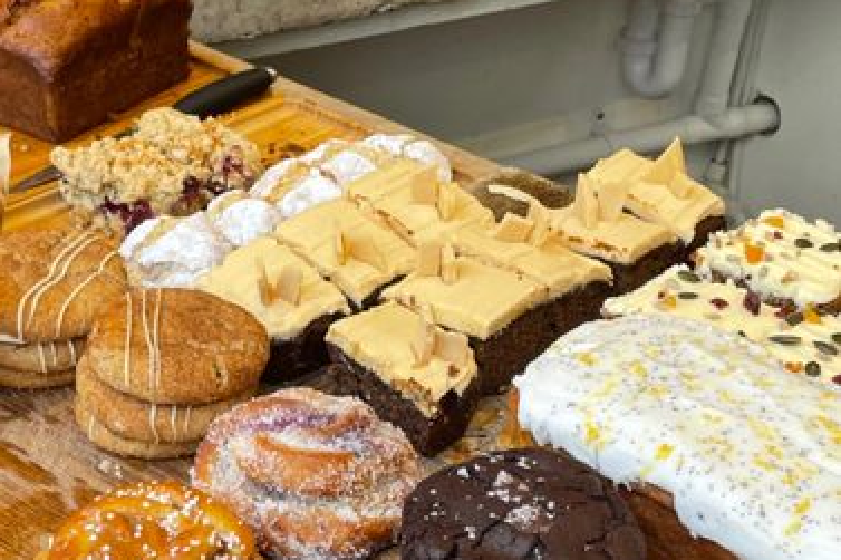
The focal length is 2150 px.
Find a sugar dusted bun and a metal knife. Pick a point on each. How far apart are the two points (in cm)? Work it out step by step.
Sugar dusted bun: at (311, 476), depth ≈ 95.3 cm
Metal knife: at (188, 105), depth ≈ 132.5 cm
Difference across the image ≈ 22.2 cm
Depth difference = 132.5 − 95.3 = 37.2 cm
Total distance = √(difference across the image² + depth difference²) = √(22.2² + 37.2²) = 43.3 cm
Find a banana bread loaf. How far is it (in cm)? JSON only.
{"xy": [70, 41], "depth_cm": 129.6}
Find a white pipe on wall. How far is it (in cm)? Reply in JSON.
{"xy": [654, 137], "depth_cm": 223.2}
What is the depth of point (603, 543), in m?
0.892
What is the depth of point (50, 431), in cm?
104.6
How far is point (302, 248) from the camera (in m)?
1.103
